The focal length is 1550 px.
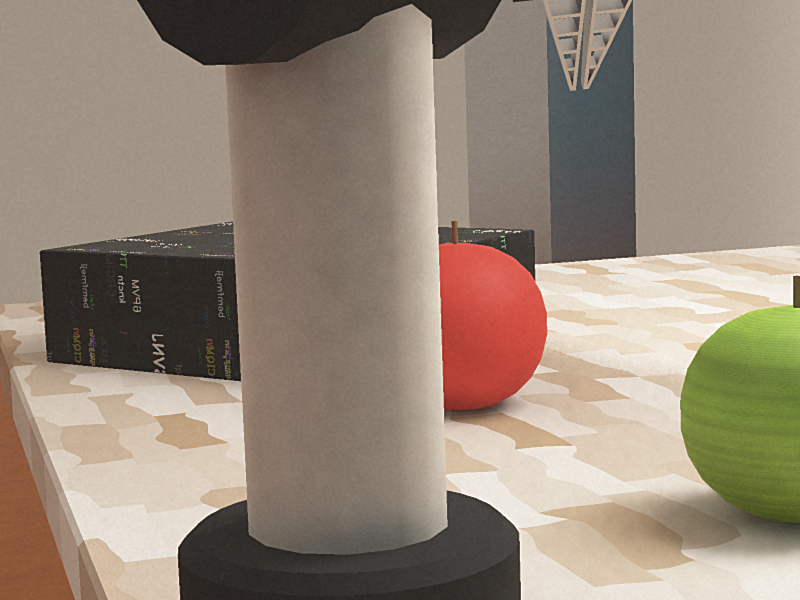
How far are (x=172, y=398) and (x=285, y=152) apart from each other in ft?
1.290

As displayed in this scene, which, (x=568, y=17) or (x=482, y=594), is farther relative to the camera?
(x=568, y=17)

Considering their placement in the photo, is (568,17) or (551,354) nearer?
(551,354)

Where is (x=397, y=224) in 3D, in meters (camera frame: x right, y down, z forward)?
(-0.001, -0.018, 0.361)

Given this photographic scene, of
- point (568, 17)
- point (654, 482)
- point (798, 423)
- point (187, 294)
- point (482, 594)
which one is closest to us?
point (482, 594)

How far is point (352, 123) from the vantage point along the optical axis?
0.353 metres

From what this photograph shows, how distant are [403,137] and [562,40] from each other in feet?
2.226

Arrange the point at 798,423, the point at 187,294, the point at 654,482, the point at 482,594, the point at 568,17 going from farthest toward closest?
the point at 568,17, the point at 187,294, the point at 654,482, the point at 798,423, the point at 482,594

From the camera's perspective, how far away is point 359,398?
1.188ft

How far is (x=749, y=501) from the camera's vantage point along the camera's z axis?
1.590ft

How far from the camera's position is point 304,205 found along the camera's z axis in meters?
0.356

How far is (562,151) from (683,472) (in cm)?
148.0

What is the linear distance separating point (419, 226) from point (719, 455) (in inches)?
6.43

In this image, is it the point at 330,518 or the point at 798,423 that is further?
the point at 798,423

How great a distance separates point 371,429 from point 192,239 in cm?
51.1

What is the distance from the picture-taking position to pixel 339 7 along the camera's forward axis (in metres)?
0.340

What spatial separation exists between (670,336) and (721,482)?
0.370 metres

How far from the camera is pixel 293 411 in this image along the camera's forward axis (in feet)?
1.194

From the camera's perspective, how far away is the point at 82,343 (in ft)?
2.699

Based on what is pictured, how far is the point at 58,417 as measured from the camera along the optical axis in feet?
2.291

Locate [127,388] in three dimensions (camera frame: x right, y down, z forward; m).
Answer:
(-0.133, 0.043, 0.760)

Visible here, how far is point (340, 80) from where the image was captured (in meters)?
0.351

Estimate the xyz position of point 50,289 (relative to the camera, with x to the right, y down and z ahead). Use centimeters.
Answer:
(-18.7, -0.6, 83.0)
